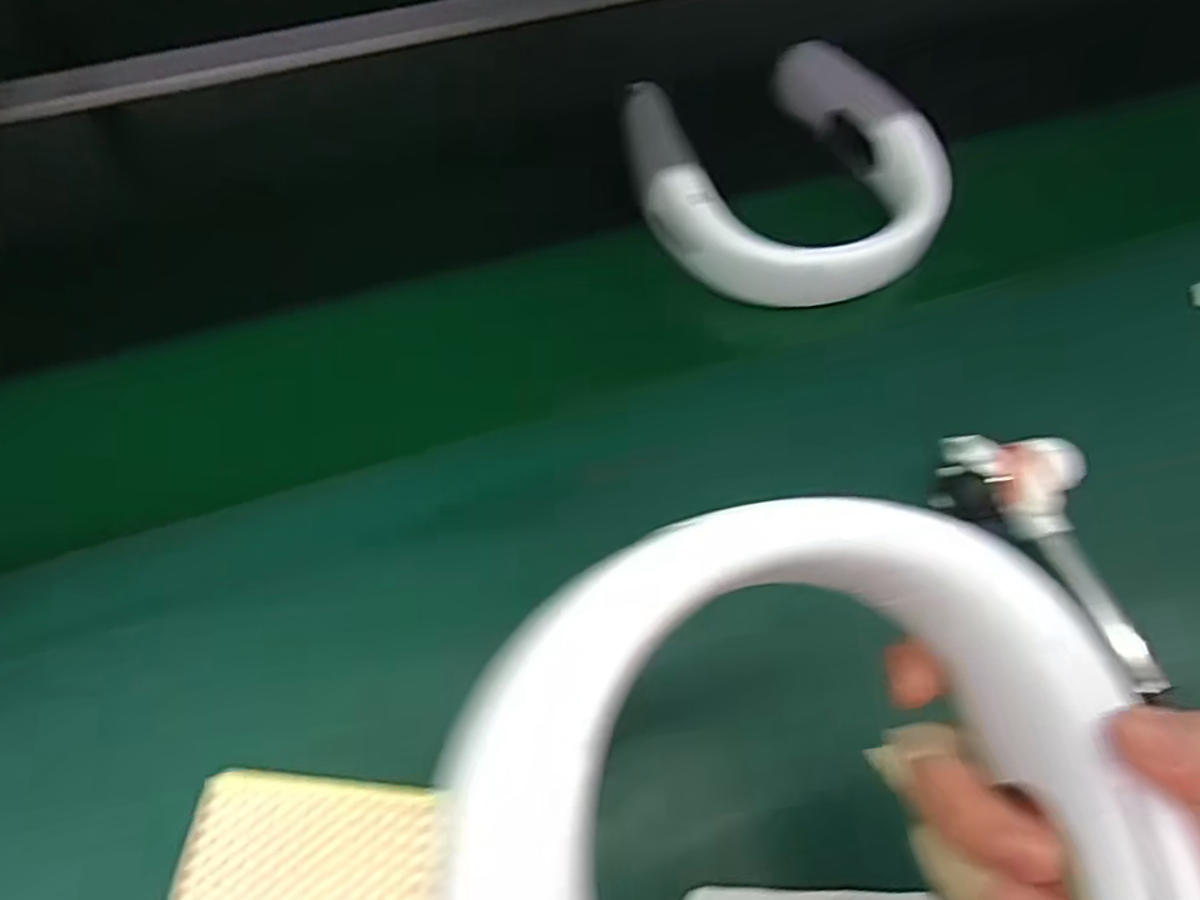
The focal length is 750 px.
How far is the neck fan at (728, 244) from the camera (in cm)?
49.8
